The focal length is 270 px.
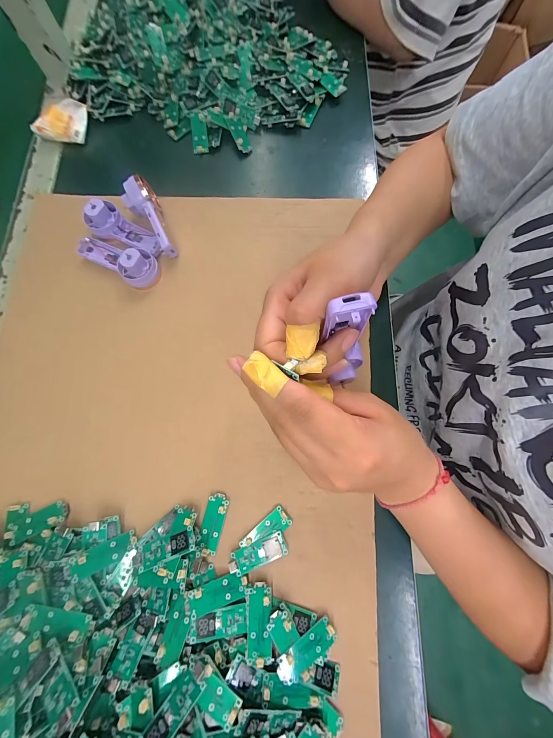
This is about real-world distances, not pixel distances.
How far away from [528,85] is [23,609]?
546 mm

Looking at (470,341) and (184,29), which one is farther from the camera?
(184,29)

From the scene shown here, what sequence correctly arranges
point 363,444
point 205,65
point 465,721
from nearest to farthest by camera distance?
point 363,444 → point 205,65 → point 465,721

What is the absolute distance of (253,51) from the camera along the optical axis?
0.36 meters

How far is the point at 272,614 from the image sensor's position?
8.62 inches

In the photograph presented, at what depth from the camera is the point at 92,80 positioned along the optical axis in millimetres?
364

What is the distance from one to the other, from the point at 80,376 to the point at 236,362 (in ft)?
0.73

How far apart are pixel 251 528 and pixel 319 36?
24.79 inches

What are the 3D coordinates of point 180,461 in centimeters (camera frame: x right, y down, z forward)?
(-9.2, 8.9, 26.3)

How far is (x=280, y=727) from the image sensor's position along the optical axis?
0.20 meters

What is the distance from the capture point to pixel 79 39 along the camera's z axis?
38.3 centimetres

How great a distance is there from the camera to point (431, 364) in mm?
286

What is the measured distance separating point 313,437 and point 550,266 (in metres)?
0.18

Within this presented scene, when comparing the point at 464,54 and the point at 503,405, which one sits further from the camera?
the point at 464,54

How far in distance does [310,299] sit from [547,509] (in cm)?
18.7

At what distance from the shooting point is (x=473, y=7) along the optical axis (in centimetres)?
42.3

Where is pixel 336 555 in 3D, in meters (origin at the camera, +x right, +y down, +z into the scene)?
(0.053, 0.165, 0.241)

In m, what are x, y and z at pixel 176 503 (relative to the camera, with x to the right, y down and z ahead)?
(-0.092, 0.124, 0.252)

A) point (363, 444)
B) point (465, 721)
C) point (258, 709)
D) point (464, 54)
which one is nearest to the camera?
point (363, 444)

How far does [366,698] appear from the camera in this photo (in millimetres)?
216

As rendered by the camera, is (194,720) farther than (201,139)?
No

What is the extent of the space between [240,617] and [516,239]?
35.5 cm

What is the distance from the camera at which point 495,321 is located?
0.20m
